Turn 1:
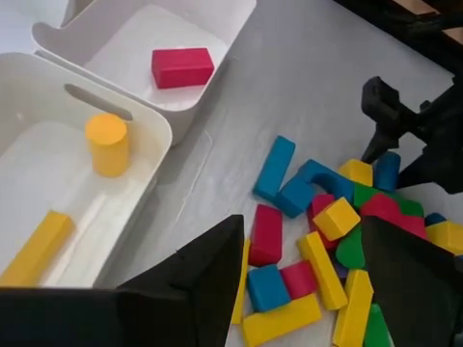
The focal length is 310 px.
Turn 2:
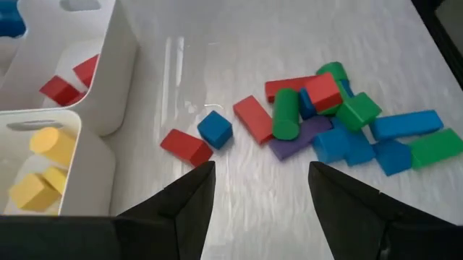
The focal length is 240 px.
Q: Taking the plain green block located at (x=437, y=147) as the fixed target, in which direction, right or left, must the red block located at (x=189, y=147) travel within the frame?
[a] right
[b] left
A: a
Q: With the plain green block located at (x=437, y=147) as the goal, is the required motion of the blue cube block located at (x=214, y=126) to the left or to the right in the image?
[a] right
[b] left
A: a
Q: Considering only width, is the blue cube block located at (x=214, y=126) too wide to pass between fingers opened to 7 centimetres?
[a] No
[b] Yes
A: a
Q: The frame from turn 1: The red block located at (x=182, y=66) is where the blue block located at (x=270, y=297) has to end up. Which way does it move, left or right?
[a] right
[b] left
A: b
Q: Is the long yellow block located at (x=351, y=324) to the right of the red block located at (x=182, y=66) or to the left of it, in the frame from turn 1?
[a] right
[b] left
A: a
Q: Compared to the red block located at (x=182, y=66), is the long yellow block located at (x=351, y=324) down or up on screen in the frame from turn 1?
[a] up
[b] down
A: b
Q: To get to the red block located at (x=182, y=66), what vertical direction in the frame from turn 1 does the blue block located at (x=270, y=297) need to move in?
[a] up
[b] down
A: a
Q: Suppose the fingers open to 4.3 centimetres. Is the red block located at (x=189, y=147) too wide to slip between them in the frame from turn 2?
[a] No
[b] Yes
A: a
